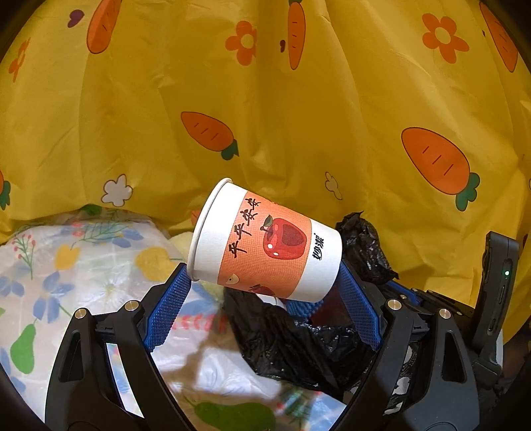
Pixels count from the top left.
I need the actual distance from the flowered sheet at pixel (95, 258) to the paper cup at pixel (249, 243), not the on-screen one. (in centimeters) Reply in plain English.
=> Straight-line distance, the flowered sheet at pixel (95, 258) to the paper cup at pixel (249, 243): 31.3 centimeters.
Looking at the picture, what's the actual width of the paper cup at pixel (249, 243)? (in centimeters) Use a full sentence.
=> In reality, the paper cup at pixel (249, 243) is 5.2 centimeters wide.
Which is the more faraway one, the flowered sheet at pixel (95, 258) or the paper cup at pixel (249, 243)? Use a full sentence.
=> From the camera's viewpoint, the farther of the flowered sheet at pixel (95, 258) and the paper cup at pixel (249, 243) is the flowered sheet.
